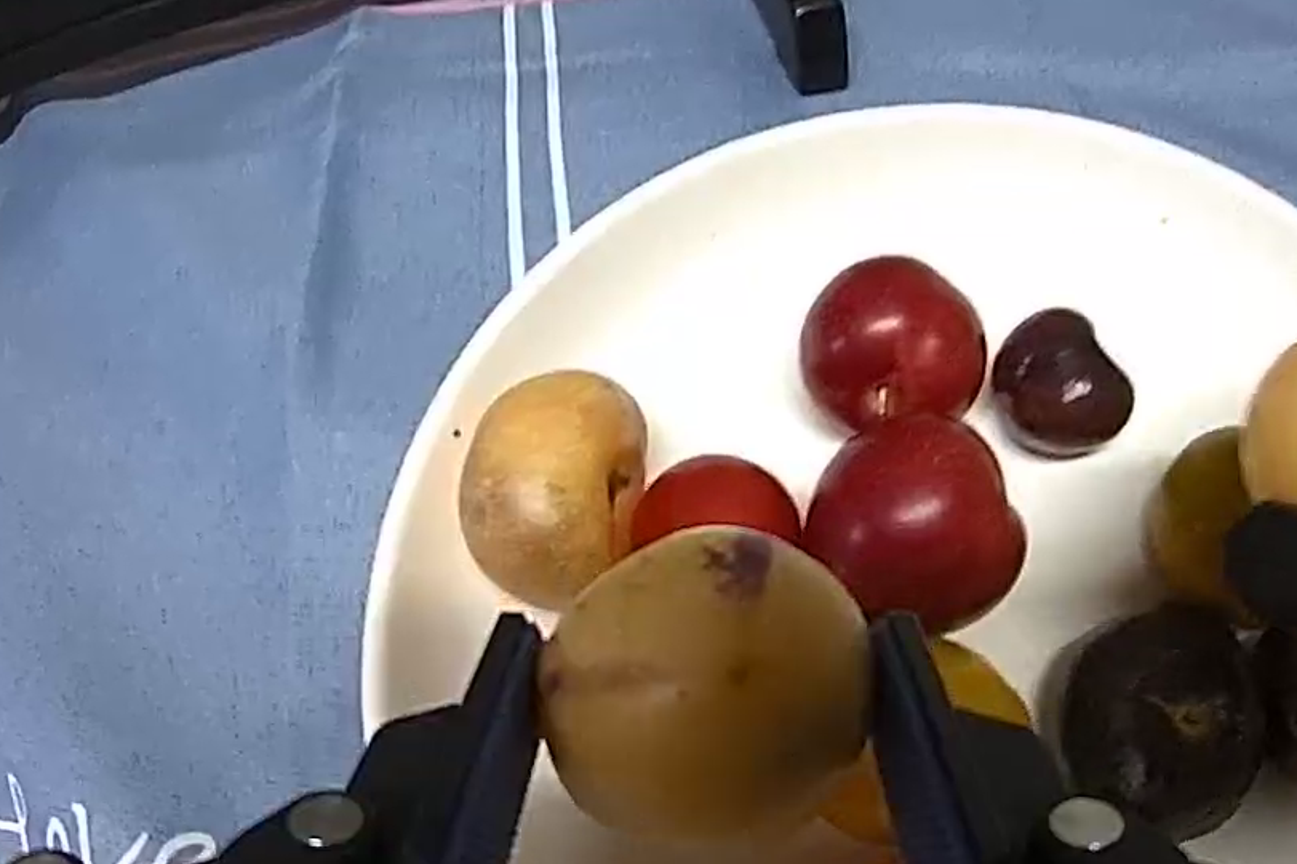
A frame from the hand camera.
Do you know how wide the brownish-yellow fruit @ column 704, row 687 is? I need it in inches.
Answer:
1.5 inches
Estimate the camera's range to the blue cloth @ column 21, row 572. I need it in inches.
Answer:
8.0 inches
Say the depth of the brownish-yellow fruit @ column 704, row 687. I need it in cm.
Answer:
10.2 centimeters
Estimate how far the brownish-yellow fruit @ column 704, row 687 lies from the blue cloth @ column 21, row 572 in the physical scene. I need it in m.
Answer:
0.202 meters
